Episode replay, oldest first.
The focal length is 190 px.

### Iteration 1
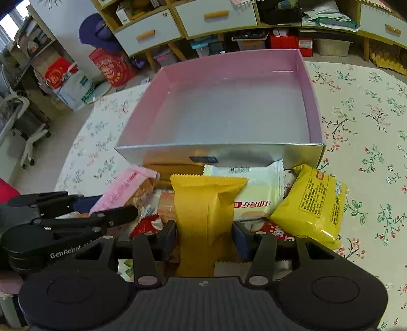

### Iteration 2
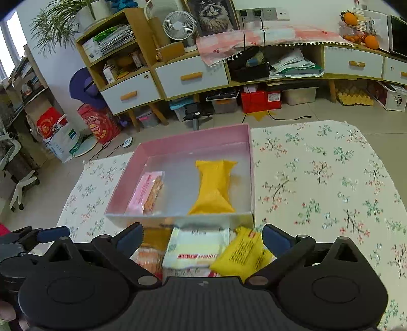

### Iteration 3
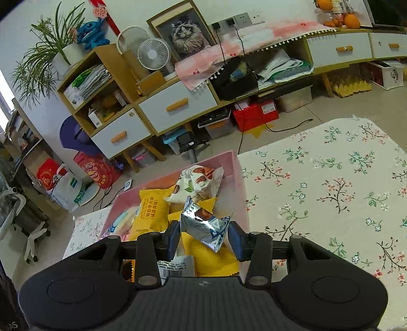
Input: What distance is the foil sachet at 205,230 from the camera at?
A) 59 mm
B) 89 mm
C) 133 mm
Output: C
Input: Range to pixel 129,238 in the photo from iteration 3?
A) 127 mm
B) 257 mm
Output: B
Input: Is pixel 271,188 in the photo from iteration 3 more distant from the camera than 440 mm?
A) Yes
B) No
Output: B
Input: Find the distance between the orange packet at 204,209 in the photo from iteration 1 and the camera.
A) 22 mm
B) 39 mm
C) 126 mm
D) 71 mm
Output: C
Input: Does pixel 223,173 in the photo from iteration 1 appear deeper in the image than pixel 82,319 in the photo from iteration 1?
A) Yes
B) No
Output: A
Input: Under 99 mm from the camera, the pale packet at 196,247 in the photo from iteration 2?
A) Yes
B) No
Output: B
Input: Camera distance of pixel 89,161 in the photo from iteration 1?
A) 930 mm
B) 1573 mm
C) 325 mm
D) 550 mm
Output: C
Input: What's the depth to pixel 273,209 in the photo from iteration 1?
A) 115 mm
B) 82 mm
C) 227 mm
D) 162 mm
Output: D
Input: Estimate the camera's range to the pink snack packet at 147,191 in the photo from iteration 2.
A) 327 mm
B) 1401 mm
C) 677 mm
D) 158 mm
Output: A
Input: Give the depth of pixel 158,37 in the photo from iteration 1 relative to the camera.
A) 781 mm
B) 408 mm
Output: A
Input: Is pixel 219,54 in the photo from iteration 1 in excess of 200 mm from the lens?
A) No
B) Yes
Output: B
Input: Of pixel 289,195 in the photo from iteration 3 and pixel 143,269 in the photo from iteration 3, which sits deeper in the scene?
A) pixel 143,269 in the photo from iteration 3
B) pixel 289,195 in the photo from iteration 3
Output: B
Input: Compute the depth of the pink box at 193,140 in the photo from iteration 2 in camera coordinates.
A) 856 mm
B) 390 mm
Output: B
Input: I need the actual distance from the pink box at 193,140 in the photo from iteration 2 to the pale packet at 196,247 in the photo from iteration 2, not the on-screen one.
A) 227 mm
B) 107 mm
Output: A
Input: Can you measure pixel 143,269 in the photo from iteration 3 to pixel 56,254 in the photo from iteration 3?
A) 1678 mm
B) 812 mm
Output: A
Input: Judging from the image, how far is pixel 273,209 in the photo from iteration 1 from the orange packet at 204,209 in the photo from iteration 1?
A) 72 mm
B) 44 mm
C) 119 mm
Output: A
